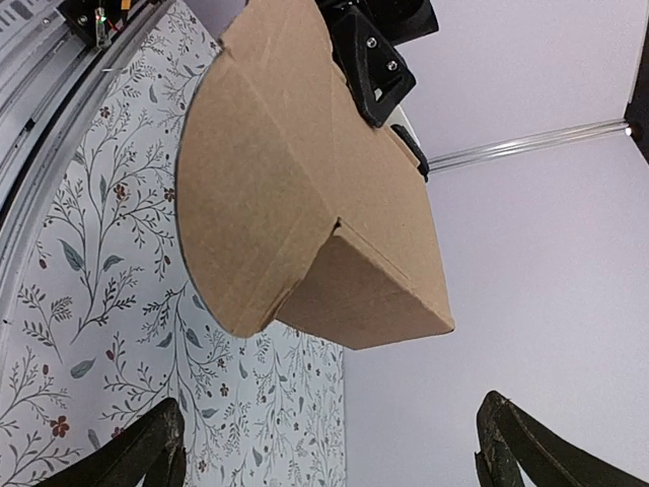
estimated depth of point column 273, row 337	54.5 centimetres.
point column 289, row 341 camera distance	58.9 centimetres.
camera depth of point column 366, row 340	16.6 centimetres.
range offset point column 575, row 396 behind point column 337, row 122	41.6 centimetres.
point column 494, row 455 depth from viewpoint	7.9 centimetres.
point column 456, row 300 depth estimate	75.9 centimetres.
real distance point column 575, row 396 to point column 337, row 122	76.2 centimetres.
